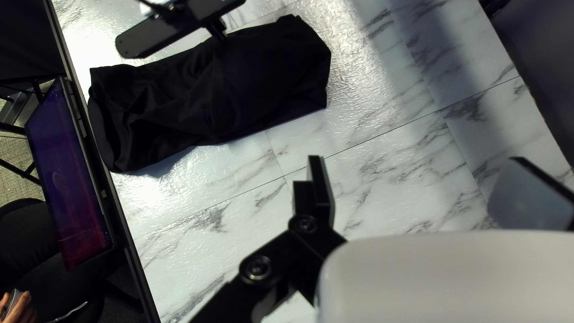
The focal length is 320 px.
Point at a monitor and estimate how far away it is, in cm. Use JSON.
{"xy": [68, 179], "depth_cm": 61.5}
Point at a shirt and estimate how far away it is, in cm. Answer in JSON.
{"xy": [210, 96], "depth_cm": 57.3}
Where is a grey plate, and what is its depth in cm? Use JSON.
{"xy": [526, 197], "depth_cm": 12.8}
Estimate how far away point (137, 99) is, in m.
0.58
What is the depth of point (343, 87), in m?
0.59
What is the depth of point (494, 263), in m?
0.07
